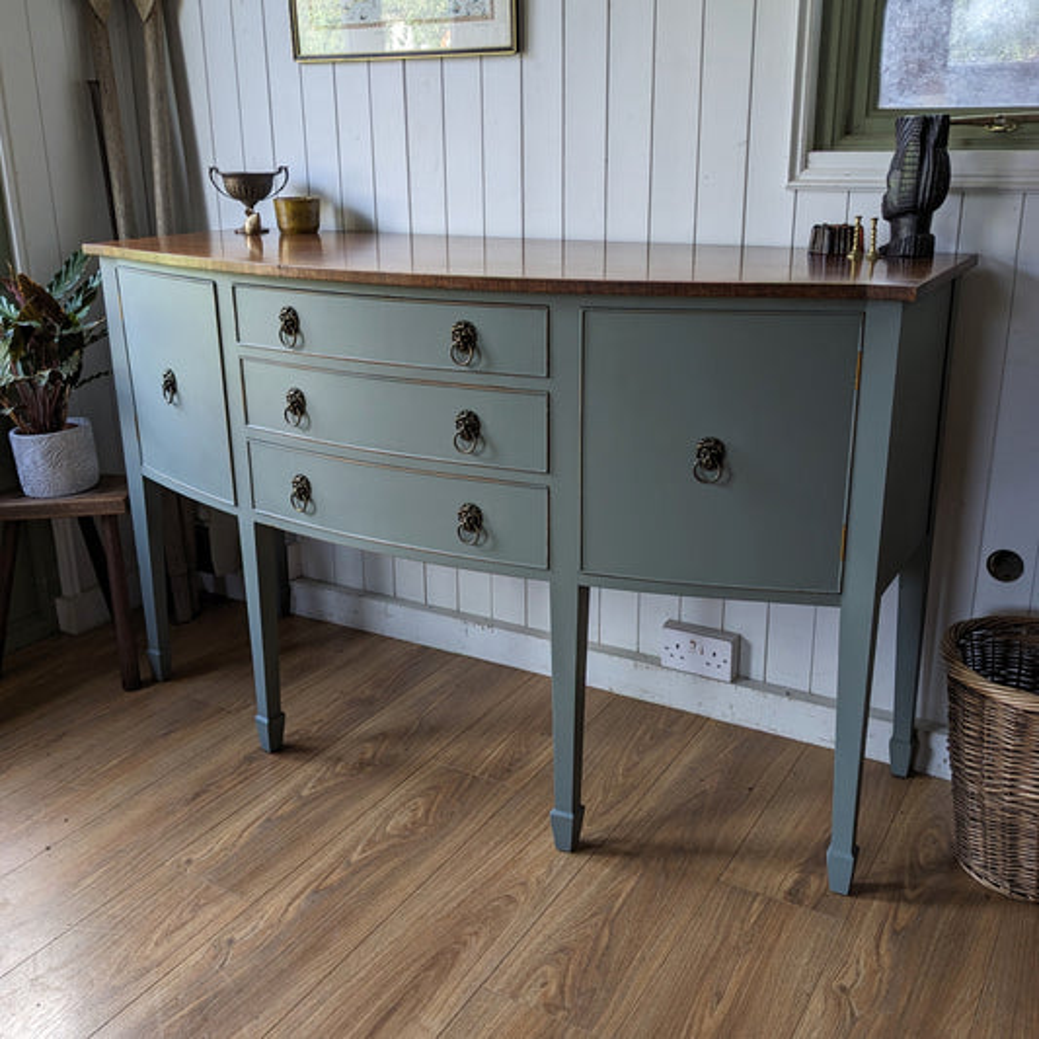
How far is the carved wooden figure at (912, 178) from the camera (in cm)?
168.7
